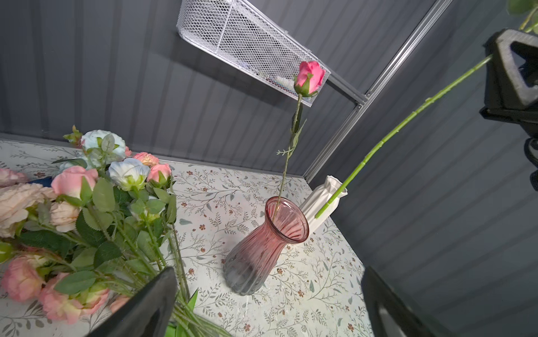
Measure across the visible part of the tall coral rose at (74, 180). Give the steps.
Real size ≈ 4.6 cm
Edges: (72, 196), (76, 166)
Size in the image = √((76 - 72)² + (196 - 166)²) = 30 px
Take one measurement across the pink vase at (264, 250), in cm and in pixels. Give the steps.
Real size ≈ 22.0 cm
Edges: (234, 291), (297, 206)
Size in the image = √((297 - 234)² + (291 - 206)²) = 106 px
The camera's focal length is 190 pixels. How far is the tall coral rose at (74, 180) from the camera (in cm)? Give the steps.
Distance from the camera = focal length · real size / size in the image = 190 · 4.6 / 30 = 29.1 cm
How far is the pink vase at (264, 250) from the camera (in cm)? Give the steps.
Distance from the camera = focal length · real size / size in the image = 190 · 22.0 / 106 = 39.4 cm
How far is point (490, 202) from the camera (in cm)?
54.9
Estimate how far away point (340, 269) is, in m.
0.66
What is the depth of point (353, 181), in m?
0.88
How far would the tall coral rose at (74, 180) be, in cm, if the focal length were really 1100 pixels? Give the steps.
Distance from the camera = focal length · real size / size in the image = 1100 · 4.6 / 30 = 168.7 cm
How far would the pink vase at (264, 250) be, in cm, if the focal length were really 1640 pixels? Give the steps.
Distance from the camera = focal length · real size / size in the image = 1640 · 22.0 / 106 = 340.4 cm
